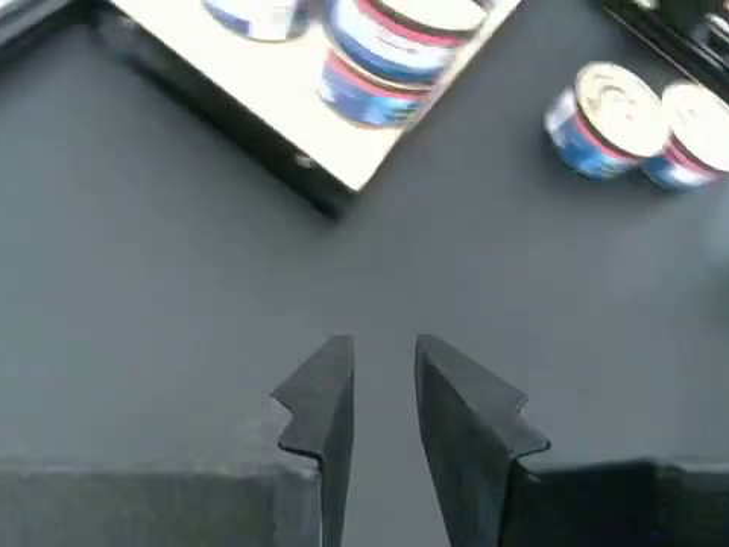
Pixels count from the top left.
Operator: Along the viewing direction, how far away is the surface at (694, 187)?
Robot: about 46.3 cm
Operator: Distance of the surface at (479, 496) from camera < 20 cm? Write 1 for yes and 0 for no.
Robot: 1
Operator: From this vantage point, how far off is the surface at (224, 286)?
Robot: about 27.6 cm
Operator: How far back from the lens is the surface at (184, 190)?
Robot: about 28.7 cm
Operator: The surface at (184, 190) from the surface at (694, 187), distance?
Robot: about 44.5 cm
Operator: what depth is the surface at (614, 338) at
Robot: about 36.6 cm
